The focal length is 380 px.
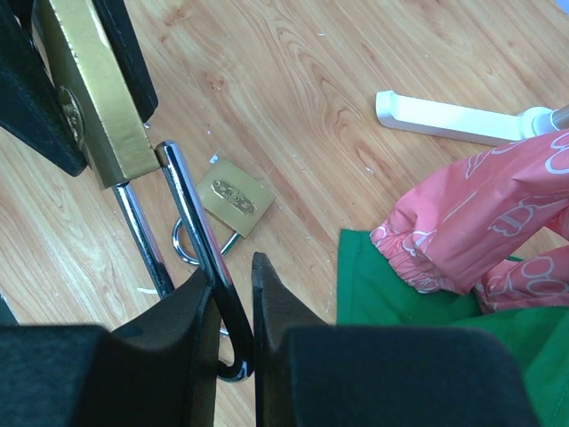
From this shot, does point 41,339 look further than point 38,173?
No

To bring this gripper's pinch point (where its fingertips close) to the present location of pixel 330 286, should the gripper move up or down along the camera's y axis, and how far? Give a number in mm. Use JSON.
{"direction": "down", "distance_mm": 51}

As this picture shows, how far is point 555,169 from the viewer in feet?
0.658

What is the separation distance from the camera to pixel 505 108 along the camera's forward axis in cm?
45.4

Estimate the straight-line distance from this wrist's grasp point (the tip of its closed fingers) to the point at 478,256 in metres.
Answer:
0.211

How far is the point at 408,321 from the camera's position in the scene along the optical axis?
14.66 inches

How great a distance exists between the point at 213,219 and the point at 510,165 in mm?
239

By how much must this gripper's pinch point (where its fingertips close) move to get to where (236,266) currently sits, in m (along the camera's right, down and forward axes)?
(-0.027, 0.031, 0.207)

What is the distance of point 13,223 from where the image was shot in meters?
0.324

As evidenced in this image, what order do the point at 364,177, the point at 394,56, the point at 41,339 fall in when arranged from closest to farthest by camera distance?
the point at 41,339 < the point at 364,177 < the point at 394,56

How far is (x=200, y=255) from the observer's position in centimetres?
11.0

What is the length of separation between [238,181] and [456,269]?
0.196 meters

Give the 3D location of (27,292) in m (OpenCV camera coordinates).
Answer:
(-0.224, 0.069, 0.314)

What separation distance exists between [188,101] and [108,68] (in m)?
0.305

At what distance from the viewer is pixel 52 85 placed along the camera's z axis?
10.1 centimetres

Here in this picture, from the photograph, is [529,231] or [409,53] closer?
[529,231]

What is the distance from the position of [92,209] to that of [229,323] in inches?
11.18

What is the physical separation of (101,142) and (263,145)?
297 mm

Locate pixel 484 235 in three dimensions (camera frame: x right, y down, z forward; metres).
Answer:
(0.132, 0.014, 0.265)

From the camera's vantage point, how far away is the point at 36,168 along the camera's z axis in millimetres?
338

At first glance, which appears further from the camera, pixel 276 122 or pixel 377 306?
pixel 276 122

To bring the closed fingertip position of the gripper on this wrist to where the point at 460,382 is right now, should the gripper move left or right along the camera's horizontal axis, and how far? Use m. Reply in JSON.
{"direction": "right", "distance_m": 0.032}

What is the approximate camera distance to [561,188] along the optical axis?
21.0cm

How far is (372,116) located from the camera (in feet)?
1.372

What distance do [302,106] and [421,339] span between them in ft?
1.283

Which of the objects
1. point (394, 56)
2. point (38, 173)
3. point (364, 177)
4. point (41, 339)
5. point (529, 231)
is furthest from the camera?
point (394, 56)

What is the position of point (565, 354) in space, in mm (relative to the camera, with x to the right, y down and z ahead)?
(117, 59, 169)
